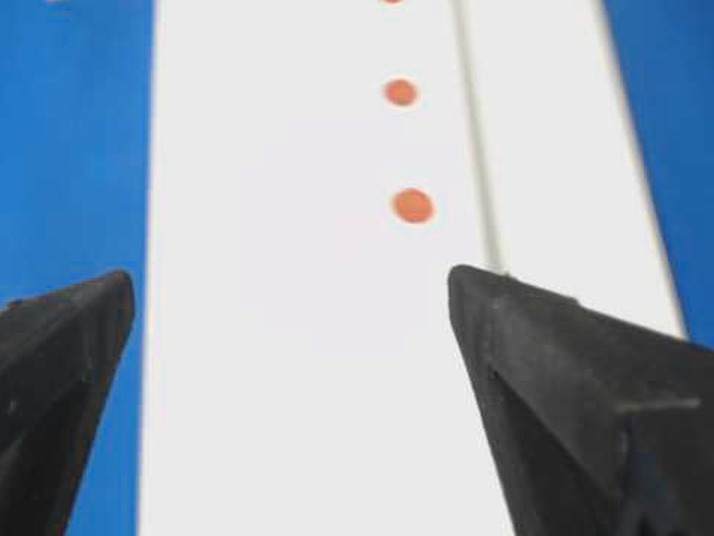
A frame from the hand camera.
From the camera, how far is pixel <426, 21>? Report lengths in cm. 46.7 centimetres
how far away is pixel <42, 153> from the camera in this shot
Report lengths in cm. 41.1 centimetres
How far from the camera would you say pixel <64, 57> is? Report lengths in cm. 43.6 centimetres
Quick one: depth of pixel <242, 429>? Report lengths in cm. 36.4 centimetres
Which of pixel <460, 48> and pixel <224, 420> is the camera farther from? pixel <460, 48>
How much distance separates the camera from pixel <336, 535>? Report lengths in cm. 34.9 centimetres
